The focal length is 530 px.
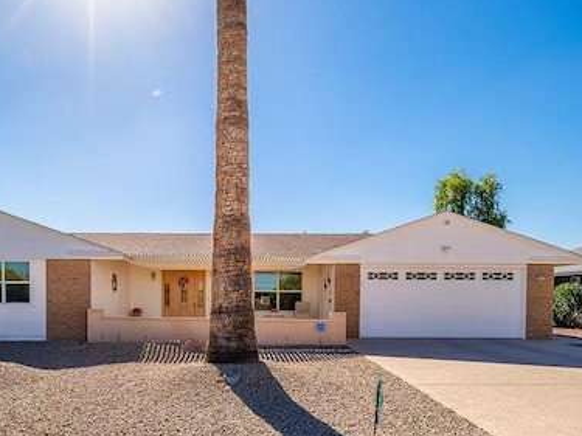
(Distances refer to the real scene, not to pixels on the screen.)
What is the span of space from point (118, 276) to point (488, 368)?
1221 cm

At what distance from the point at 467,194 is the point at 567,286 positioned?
10248 mm

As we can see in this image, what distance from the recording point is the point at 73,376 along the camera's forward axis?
9.57 metres

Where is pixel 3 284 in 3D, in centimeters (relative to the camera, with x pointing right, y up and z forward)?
(-823, -192, 1469)

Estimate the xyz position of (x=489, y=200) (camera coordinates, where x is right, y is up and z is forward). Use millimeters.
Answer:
(11445, 1085, 32623)

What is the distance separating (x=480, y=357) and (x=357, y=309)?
3978 millimetres

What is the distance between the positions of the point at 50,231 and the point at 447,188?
24158 mm

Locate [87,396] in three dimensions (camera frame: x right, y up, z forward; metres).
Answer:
(-3.06, -2.66, 7.94)

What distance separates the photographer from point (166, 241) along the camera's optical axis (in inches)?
836

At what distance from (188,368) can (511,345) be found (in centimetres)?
1017

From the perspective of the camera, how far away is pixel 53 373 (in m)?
9.85

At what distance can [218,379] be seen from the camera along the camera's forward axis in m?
8.72

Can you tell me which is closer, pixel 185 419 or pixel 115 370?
pixel 185 419

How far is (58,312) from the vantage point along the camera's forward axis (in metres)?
14.8

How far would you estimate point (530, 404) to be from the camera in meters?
8.82

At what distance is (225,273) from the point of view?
1016 centimetres

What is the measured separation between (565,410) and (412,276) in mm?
8455

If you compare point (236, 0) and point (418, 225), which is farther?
point (418, 225)

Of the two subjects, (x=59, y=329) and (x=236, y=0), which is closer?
(x=236, y=0)

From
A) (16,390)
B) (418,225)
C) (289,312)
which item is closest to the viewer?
(16,390)

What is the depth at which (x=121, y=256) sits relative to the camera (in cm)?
1518

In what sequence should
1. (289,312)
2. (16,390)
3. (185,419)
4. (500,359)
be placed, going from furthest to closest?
(289,312), (500,359), (16,390), (185,419)

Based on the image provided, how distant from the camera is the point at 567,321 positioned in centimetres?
2321
